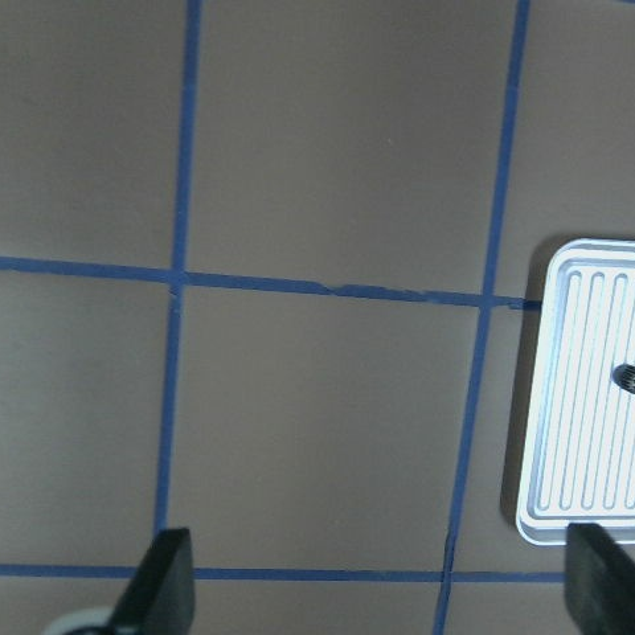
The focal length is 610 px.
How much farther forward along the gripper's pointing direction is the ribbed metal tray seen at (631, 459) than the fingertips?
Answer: 0.332 m from the fingertips.
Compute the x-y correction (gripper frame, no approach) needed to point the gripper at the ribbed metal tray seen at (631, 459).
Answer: The gripper should go 0.230 m right and 0.091 m down.
